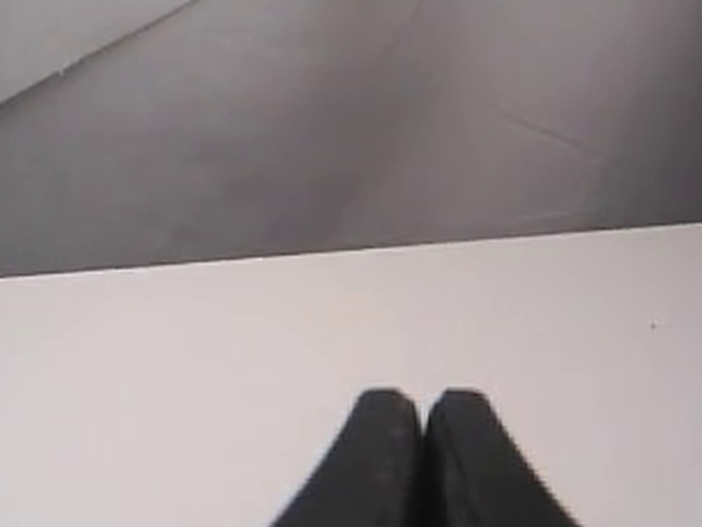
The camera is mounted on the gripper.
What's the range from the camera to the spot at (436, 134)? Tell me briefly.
Maybe 36.4 in.
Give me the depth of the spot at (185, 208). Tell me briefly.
Estimated at 37.6 in.
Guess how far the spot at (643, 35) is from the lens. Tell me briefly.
Estimated at 34.8 in.
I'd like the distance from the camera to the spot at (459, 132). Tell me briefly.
About 36.4 in from the camera.
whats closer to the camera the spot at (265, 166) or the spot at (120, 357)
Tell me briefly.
Should be the spot at (120, 357).
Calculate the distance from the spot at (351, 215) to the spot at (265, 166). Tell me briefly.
Around 3.3 in, point to point.
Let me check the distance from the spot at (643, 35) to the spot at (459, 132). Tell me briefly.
Looks like 6.5 in.
